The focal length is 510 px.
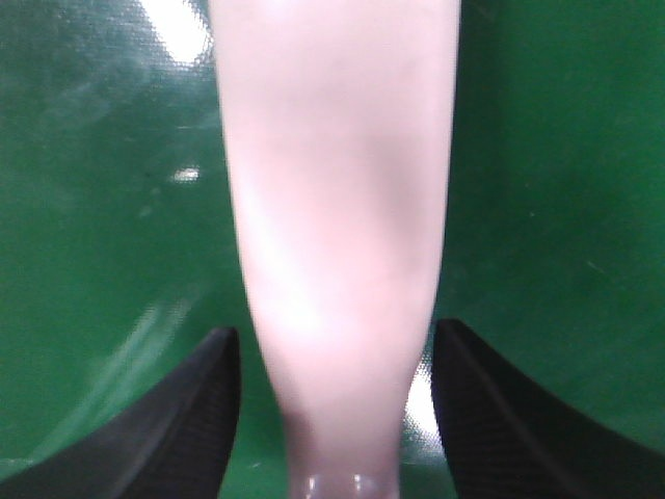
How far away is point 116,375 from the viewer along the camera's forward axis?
0.546ft

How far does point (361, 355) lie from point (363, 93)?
52 mm

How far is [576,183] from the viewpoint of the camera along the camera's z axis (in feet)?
0.46

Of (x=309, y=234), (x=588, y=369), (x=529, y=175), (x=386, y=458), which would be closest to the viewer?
(x=309, y=234)

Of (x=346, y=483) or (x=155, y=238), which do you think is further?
(x=155, y=238)

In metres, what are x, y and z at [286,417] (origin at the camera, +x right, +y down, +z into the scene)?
(-0.011, 0.042, 0.116)

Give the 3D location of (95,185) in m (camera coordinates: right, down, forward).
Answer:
(-0.067, -0.013, 0.144)

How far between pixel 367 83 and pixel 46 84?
9.6cm

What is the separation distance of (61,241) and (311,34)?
0.354 feet

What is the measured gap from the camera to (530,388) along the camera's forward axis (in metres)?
0.09

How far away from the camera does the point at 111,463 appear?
0.07m

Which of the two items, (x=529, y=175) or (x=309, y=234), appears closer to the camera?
(x=309, y=234)

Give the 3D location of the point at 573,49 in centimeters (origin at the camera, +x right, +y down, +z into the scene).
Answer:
(6.0, -4.6, 12.9)

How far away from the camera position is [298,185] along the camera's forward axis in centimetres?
9.2

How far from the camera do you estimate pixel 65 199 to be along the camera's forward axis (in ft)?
0.48

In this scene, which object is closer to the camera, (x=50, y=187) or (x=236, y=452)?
(x=50, y=187)

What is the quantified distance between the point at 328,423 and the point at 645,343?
0.359 ft

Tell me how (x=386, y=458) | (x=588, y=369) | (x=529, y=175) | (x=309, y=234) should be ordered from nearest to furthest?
(x=309, y=234) < (x=386, y=458) < (x=529, y=175) < (x=588, y=369)

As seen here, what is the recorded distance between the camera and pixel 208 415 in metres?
0.09

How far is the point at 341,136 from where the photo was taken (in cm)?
8.8

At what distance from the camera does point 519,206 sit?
144 millimetres

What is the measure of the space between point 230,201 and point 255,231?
0.05m
